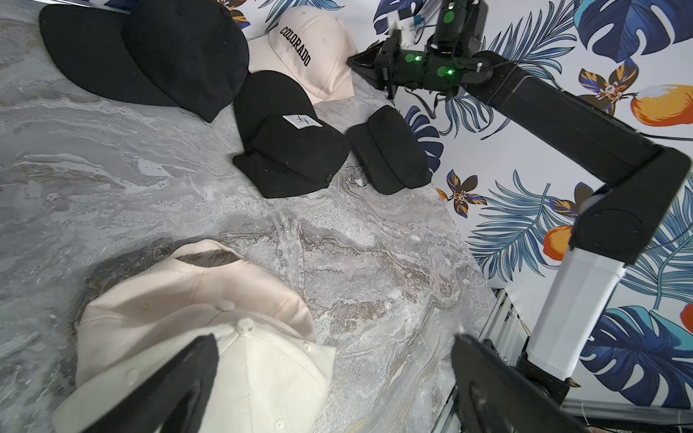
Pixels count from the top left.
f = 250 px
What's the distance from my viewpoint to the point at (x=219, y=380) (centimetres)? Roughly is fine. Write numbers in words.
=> eighteen centimetres
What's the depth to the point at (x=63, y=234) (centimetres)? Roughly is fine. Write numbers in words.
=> twenty-three centimetres
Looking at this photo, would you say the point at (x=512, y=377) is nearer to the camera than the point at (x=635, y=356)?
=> yes
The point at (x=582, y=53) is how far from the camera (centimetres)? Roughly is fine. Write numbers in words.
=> fifty-four centimetres
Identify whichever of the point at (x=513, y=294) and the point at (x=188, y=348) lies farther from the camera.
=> the point at (x=513, y=294)
